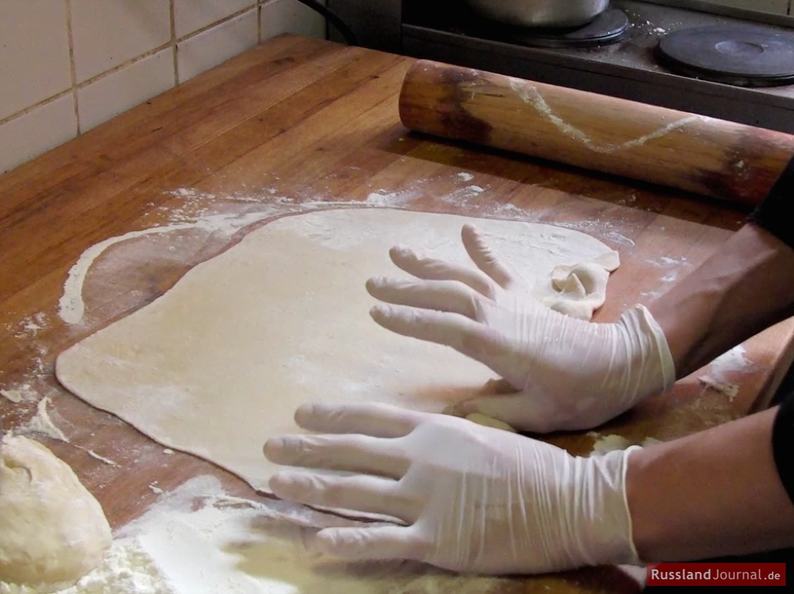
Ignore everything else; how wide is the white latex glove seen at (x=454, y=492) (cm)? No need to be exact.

about 10 cm

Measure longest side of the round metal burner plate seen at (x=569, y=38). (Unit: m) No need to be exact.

about 0.16 m

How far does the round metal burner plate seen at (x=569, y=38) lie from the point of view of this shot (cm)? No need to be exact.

about 156 cm

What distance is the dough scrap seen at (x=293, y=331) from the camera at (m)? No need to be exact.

about 1.10 m

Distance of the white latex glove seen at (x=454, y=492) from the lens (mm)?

about 916 mm

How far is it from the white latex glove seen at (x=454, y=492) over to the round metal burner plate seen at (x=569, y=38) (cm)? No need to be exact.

about 78 cm

